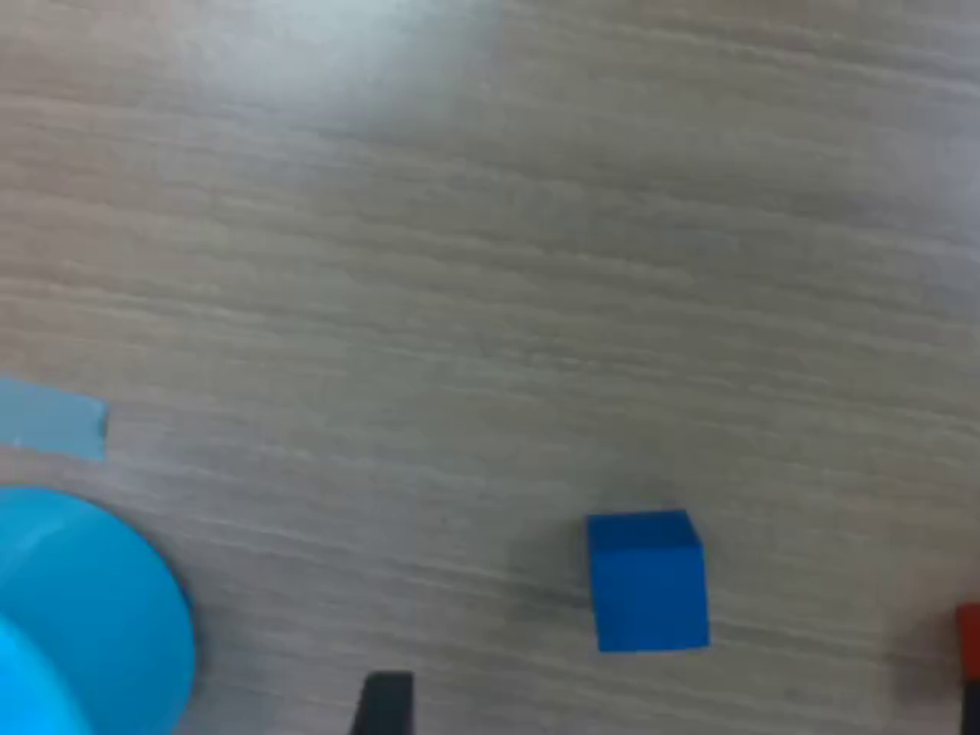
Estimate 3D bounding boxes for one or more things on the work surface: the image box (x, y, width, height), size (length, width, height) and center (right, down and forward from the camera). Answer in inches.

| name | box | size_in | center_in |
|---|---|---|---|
| blue cube | [588, 510, 122, 142] | [1.0, 1.0, 1.1] | [1.4, 2.0, 8.9] |

